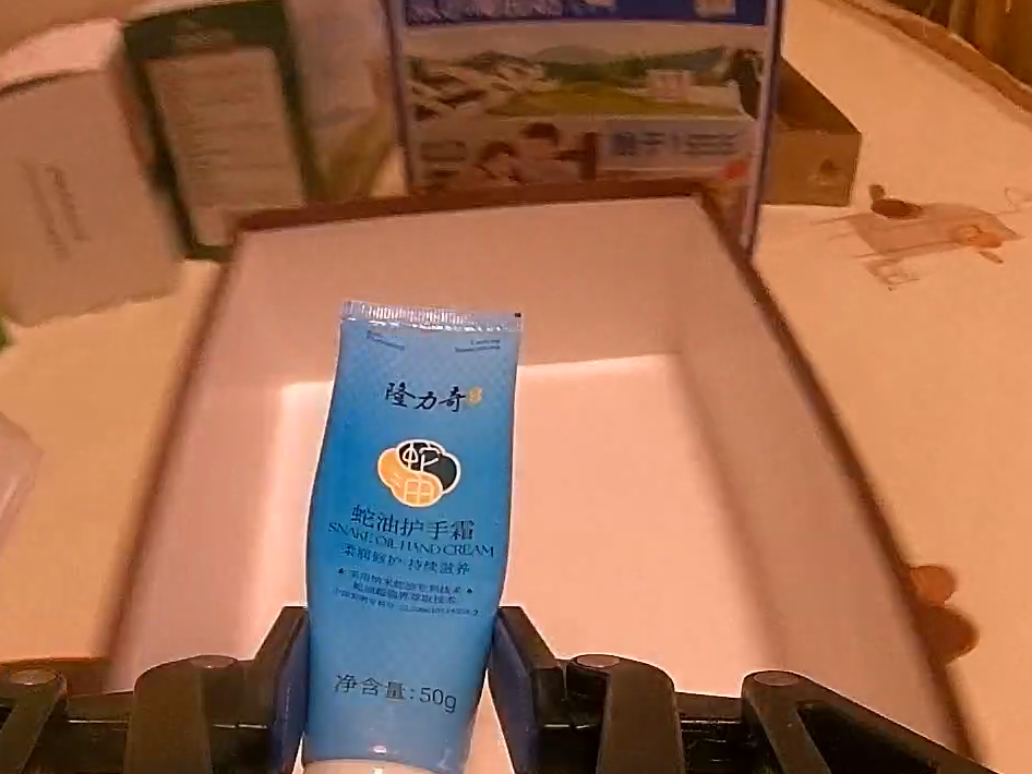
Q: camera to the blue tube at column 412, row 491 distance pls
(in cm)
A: 15.3 cm
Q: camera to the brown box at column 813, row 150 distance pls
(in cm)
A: 55.3 cm
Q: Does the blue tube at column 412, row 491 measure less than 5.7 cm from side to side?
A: yes
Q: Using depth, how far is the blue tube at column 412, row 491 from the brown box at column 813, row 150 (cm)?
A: 56.2 cm
